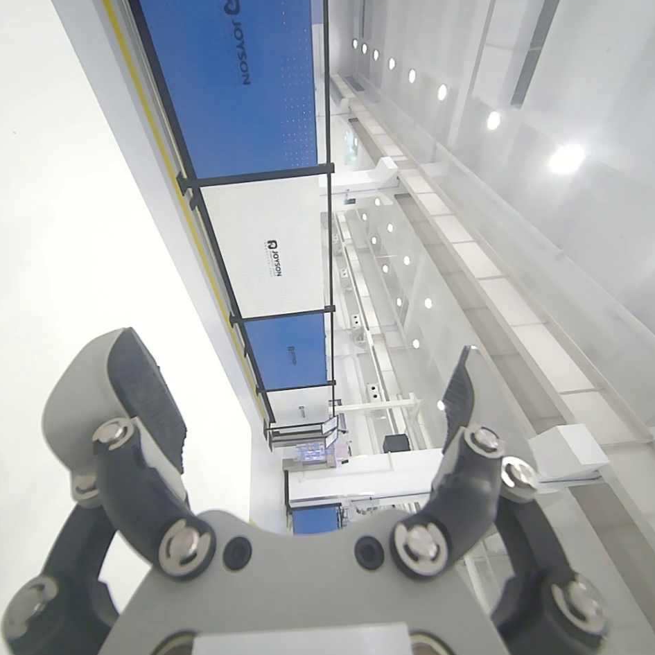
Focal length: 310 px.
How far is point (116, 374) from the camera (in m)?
0.09
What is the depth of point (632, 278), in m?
2.57
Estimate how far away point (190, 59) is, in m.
1.55
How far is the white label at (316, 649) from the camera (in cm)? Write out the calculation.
Actual size ≈ 3.4 cm
Edges: (193, 649), (410, 649)
Size in the image = 410 - 193 = 217 px
Distance = focal length · actual size / size in the image = 310 · 3.4 / 217 = 4.9 cm
